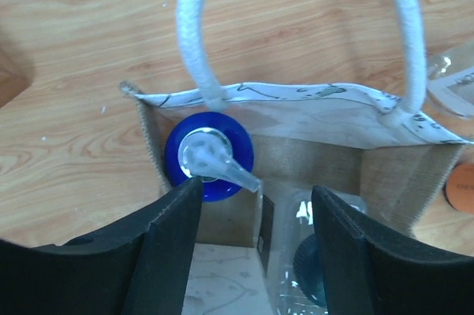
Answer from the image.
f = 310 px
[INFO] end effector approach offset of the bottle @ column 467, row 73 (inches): 5.7
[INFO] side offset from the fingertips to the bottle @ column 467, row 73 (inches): right by 7.2
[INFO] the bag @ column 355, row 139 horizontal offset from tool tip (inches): right by 3.7
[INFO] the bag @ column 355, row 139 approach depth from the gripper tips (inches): 4.7
